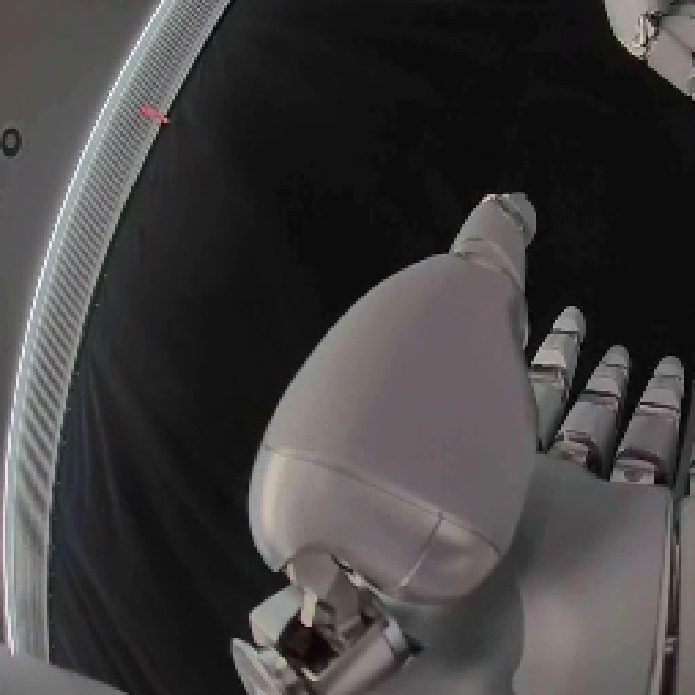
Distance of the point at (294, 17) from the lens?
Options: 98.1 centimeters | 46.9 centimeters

98.1 centimeters

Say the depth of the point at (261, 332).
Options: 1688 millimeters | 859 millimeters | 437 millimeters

859 millimeters

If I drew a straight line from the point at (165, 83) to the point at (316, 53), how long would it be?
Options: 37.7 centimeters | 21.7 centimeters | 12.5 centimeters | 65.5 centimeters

65.5 centimeters

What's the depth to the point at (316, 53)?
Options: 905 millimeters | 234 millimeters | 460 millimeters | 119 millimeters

905 millimeters

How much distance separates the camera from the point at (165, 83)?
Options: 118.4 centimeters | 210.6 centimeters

118.4 centimeters

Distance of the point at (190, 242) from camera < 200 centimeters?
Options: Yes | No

Yes

